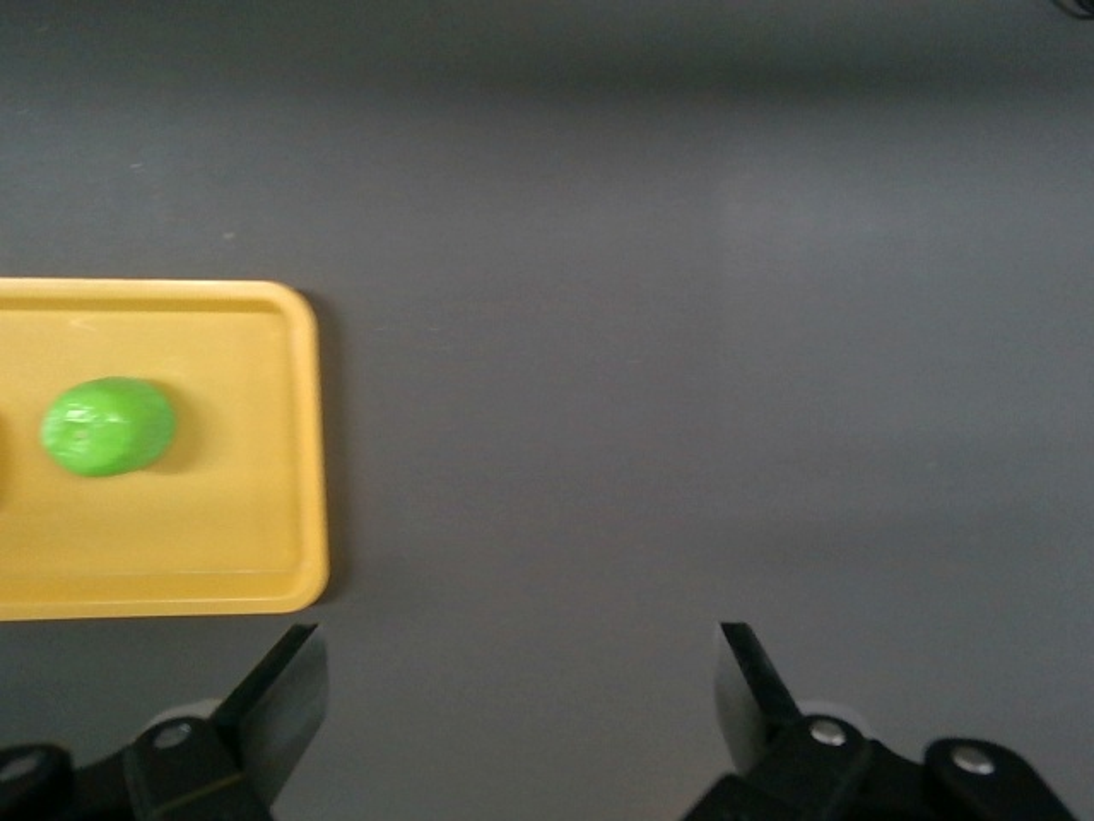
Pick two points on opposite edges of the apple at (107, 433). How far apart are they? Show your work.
Actual size ≈ 7.2 cm
Opposite edges: (107, 378), (107, 476)
Size in pixels = 476 − 378 = 98 px
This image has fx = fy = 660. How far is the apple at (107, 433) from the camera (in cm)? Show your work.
Distance from the camera = focal length × actual size ÷ size in pixels = 660 × 7.2 ÷ 98 = 48.5 cm
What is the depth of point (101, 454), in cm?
46.8
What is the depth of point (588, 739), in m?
0.61
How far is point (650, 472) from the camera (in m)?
0.57
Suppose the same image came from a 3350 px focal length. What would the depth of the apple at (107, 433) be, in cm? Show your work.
Distance from the camera = focal length × actual size ÷ size in pixels = 3350 × 7.2 ÷ 98 = 246.1 cm
